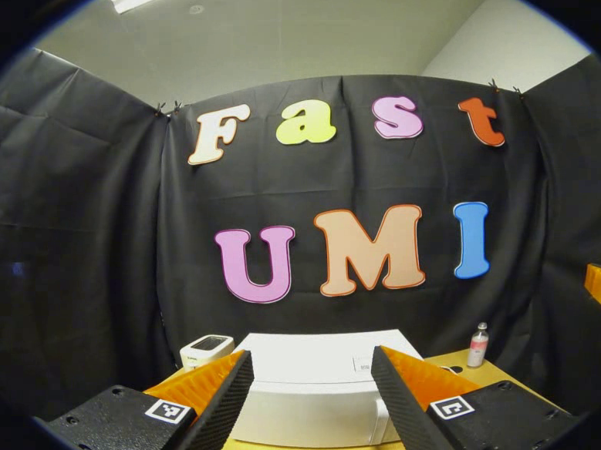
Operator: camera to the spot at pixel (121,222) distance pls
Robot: 29.5 in.
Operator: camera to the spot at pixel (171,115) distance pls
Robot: 41.3 in.
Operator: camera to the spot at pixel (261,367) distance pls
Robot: 15.0 in.
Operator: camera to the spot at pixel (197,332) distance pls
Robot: 32.0 in.
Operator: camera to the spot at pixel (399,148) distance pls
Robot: 31.1 in.
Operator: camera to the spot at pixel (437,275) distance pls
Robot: 27.1 in.
